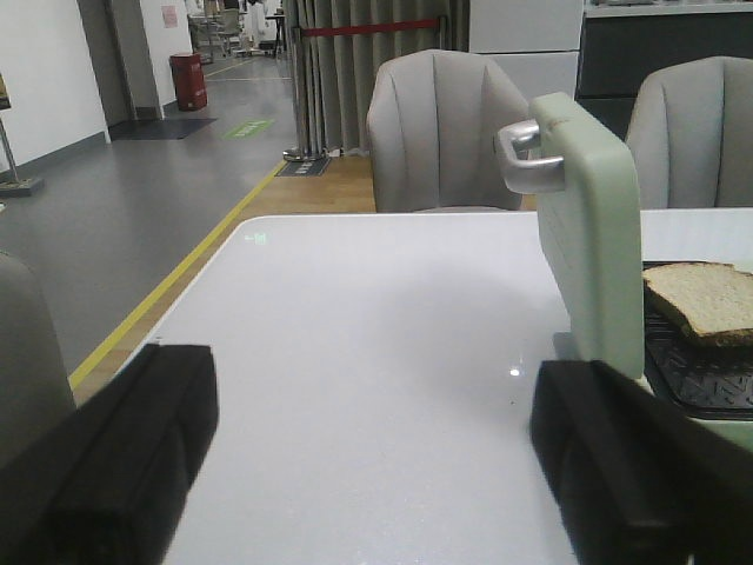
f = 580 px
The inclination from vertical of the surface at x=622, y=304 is 1 deg.
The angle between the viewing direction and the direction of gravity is 63 deg.
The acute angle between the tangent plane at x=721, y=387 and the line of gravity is 85 deg.
